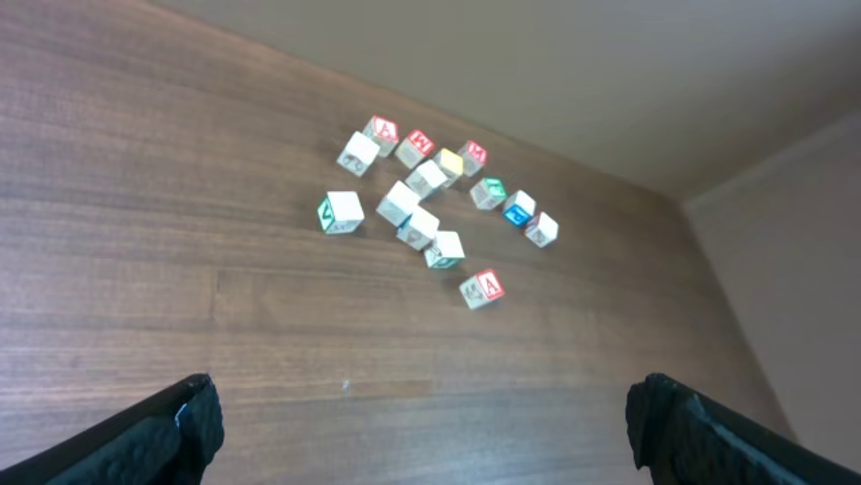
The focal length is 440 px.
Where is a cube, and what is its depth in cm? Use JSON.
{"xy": [339, 213], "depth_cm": 40.2}
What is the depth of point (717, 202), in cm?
93.5
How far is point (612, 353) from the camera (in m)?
0.582
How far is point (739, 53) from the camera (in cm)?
60.7
